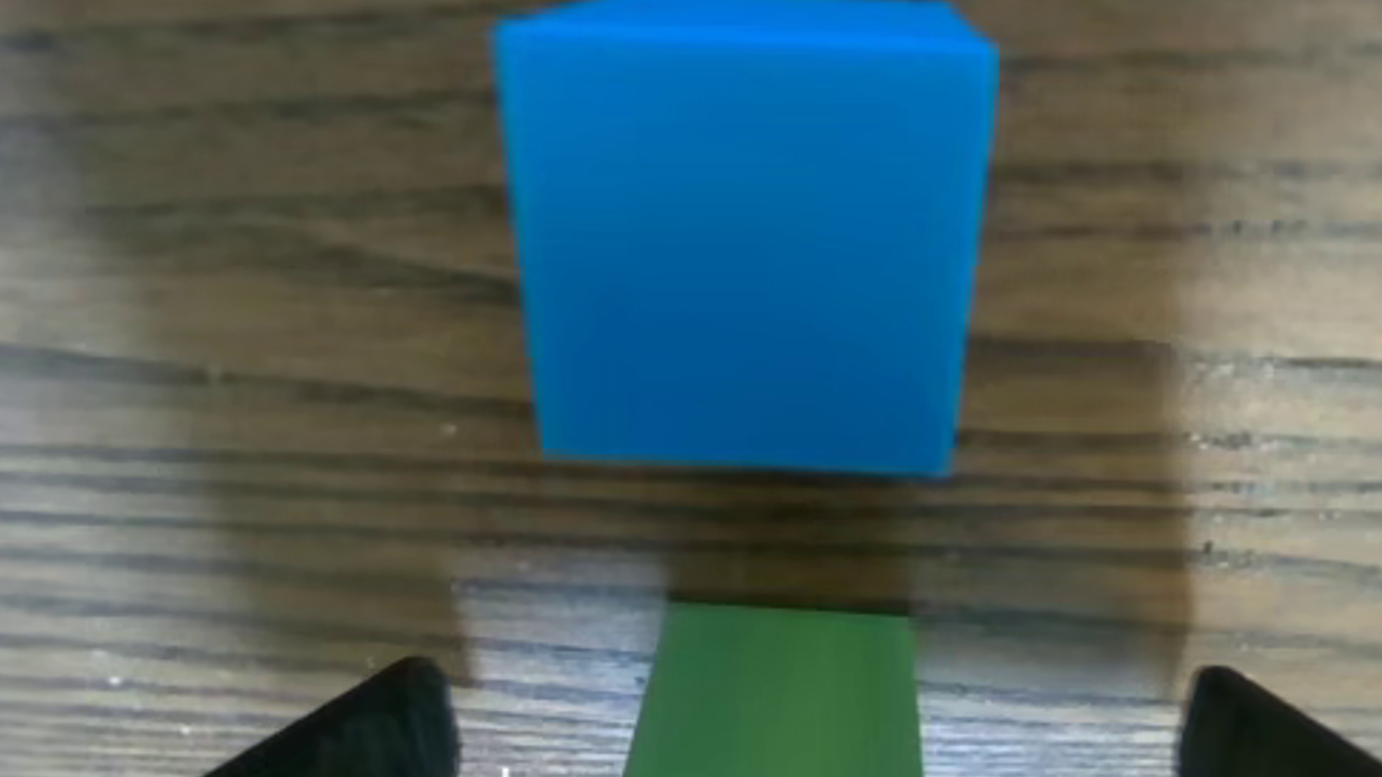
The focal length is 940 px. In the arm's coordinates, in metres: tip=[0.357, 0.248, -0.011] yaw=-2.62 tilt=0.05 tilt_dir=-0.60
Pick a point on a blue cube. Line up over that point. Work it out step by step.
Blue cube: at (746, 229)
Where the gripper would land: (815, 710)
Offset right in the picture: about -0.005 m
Offset up in the picture: about 0.058 m
Picture right, in the arm's axes = (cos(yaw), sin(yaw)) = (cos(-2.62), sin(-2.62)) = (-0.867, -0.498)
Picture up, in the arm's axes = (-sin(yaw), cos(yaw)) = (0.498, -0.867)
Move = offset right * picture right + offset up * picture up = -0.005 * (-0.867, -0.498) + 0.058 * (0.498, -0.867) = (0.033, -0.048) m
Goal = tip + move = (0.357, 0.248) + (0.033, -0.048) = (0.390, 0.200) m
Length of the move = sqrt(0.033^2 + (-0.048)^2) = 0.058 m
Lined up before moving (within 0.02 m)? 0.058 >= 0.02, so no
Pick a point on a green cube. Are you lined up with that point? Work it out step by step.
Green cube: at (769, 729)
Where the gripper would land: (815, 710)
Offset right in the picture: about -0.004 m
Offset up in the picture: about 0.009 m, after correcting for the viewing angle (in raw pixels, the point is below the landing spot)
Picture right, in the arm's axes = (cos(yaw), sin(yaw)) = (cos(-2.62), sin(-2.62)) = (-0.867, -0.498)
Picture up, in the arm's axes = (-sin(yaw), cos(yaw)) = (0.498, -0.867)
Move = offset right * picture right + offset up * picture up = -0.004 * (-0.867, -0.498) + 0.009 * (0.498, -0.867) = (0.008, -0.006) m
Goal = tip + move = (0.357, 0.248) + (0.008, -0.006) = (0.365, 0.242) m
Length of the move = sqrt(0.008^2 + (-0.006)^2) = 0.010 m
Lined up (within 0.02 m)? 0.010 < 0.02, so yes
